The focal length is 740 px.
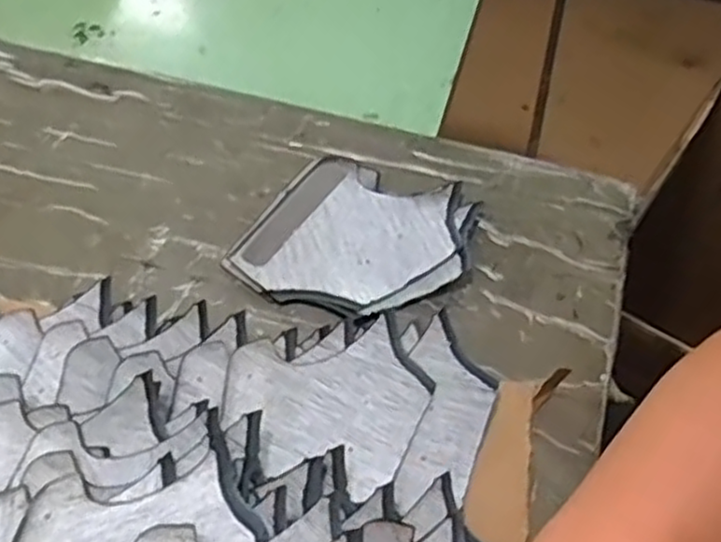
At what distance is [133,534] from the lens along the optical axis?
32.3cm

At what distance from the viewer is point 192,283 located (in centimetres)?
45.5

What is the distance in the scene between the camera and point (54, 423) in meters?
0.370

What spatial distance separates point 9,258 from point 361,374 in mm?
237

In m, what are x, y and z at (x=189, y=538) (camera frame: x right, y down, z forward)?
(-0.071, 0.111, 0.308)

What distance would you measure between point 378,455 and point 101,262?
0.698ft

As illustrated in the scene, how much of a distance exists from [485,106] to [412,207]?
1469 mm

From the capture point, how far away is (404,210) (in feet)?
1.545

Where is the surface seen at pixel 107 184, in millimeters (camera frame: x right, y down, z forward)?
(-166, -57, 485)

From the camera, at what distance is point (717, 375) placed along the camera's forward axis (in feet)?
1.068

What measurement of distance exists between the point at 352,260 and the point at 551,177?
146mm

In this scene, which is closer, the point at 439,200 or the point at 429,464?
the point at 429,464

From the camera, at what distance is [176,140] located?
1.647 ft

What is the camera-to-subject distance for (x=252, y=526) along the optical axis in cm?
32.1

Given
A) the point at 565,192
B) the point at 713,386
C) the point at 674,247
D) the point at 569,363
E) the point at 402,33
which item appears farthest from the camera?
the point at 674,247

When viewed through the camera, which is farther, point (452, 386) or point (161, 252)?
point (161, 252)

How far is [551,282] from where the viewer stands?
0.454 meters

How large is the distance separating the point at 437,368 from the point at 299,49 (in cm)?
33.9

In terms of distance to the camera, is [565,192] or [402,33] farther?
[402,33]

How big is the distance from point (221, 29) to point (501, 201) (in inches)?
11.68

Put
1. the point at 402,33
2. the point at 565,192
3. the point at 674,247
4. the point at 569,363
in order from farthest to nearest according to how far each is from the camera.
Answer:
the point at 674,247 > the point at 402,33 > the point at 565,192 > the point at 569,363

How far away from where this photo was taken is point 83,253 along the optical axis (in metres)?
0.465

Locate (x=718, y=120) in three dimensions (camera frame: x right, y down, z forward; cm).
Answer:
(37.1, -15.6, 76.8)
